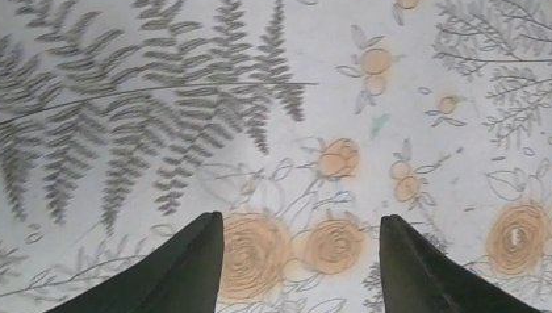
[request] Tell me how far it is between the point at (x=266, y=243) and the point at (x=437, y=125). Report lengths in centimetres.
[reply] 9.4
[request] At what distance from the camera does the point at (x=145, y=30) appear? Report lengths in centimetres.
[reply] 20.4
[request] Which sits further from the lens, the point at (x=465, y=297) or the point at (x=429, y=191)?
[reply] point at (x=429, y=191)
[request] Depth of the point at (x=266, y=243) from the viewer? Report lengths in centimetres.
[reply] 23.9
